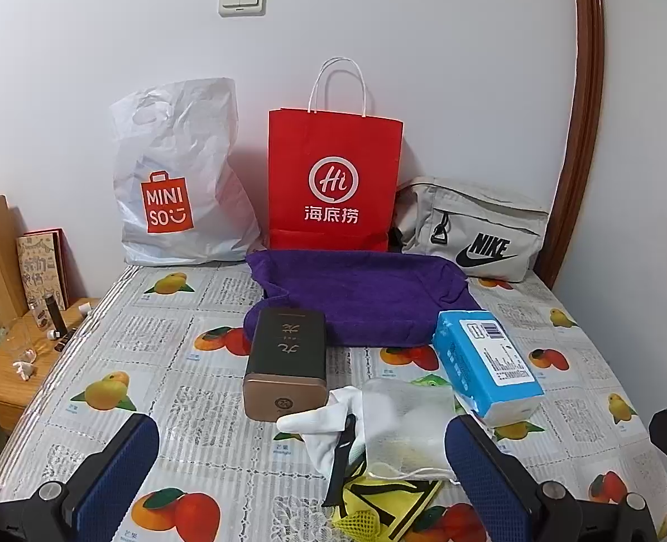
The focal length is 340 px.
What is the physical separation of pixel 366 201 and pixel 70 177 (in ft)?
2.241

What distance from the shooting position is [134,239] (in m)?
0.542

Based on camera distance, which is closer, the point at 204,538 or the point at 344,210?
the point at 204,538

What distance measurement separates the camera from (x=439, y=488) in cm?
27.6

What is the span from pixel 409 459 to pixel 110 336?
1.356 feet

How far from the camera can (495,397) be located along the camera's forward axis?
31.8 centimetres

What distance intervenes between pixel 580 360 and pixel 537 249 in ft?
0.907

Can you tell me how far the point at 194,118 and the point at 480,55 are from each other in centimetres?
60.3

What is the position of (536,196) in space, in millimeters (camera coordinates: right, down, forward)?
(524, -209, 765)

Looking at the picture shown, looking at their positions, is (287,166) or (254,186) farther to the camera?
(254,186)

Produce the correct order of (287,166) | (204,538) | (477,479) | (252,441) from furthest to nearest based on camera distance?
(287,166)
(252,441)
(204,538)
(477,479)

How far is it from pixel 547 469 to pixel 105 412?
513 millimetres

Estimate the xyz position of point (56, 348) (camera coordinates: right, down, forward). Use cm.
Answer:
(-61.4, 14.9, 56.4)

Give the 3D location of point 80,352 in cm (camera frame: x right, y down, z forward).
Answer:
(-34.4, 10.0, 36.5)

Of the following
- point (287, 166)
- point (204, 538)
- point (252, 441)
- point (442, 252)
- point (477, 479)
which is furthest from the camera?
point (442, 252)

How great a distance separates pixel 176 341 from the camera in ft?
1.355

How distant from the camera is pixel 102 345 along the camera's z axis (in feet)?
1.258

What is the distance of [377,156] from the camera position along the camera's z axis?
57.2 centimetres

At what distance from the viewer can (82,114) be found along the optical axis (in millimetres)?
558

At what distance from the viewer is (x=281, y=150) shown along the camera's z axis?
56.1cm

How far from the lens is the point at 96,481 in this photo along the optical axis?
0.188ft

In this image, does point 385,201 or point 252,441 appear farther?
point 385,201

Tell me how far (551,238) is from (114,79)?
111.8 centimetres
